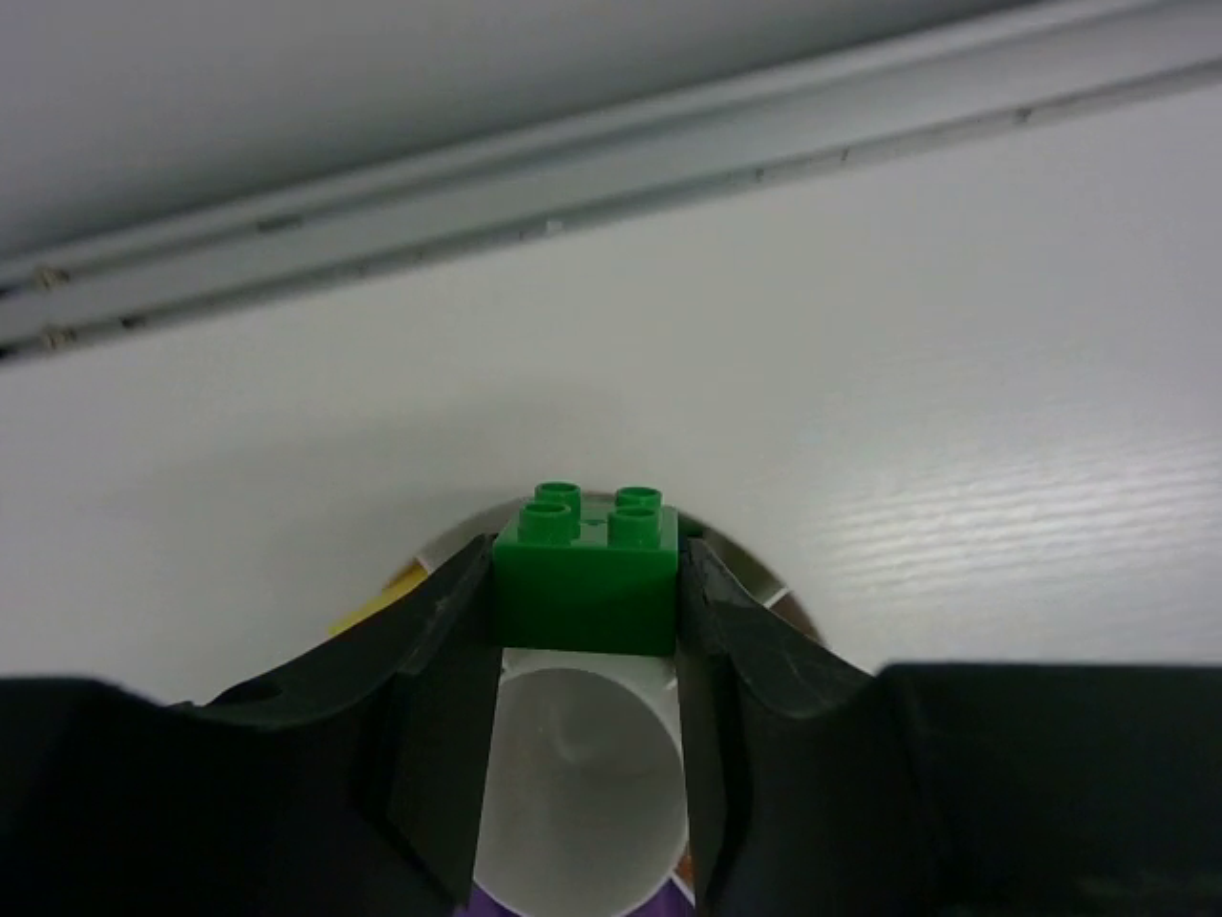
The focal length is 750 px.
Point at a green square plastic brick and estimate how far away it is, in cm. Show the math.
Position in the image: (583, 568)
Opposite edges: (494, 562), (677, 573)
Span in pixels = √((677 − 494)² + (573 − 562)²) = 183 px
Actual span ≈ 3.1 cm
Depth = focal length × actual span / span in pixels = 750 × 3.1 / 183 = 12.7 cm
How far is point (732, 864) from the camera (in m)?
0.072
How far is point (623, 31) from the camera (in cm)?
29.7
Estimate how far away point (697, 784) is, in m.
0.092
